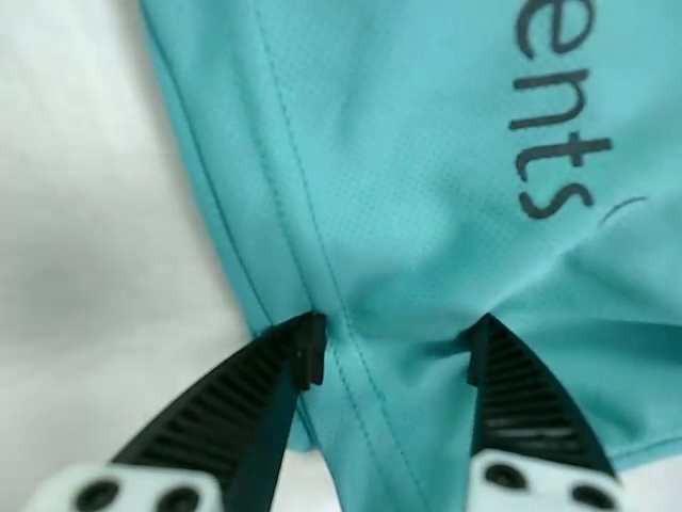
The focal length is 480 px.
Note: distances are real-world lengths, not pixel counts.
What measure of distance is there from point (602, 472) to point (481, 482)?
2.1cm

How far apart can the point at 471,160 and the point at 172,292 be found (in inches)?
3.24

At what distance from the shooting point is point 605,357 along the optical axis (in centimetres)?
14.4

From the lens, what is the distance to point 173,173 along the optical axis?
0.368ft

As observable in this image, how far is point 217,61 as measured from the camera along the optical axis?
0.330ft

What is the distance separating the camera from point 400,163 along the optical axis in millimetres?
114

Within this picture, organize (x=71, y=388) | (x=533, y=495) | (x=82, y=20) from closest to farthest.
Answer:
(x=533, y=495), (x=82, y=20), (x=71, y=388)

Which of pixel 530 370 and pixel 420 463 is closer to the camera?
pixel 530 370

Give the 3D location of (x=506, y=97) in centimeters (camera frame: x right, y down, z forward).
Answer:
(3.9, -3.7, 11.4)

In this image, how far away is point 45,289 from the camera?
0.121m

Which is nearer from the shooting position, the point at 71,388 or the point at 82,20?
the point at 82,20

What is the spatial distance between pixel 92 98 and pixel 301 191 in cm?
4.9

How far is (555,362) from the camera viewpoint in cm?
14.3

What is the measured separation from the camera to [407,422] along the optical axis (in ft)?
0.470

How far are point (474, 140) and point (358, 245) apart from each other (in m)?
0.037

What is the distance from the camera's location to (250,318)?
129 mm

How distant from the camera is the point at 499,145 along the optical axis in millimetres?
116

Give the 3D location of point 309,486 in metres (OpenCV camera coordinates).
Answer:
(-0.010, 0.078, 0.162)

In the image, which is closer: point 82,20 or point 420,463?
point 82,20

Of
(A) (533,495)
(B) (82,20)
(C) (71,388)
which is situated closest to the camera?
(A) (533,495)

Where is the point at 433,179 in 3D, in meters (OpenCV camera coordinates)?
(0.022, -0.018, 0.117)

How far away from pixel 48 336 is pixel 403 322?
0.094 m

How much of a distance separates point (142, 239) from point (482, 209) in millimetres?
84
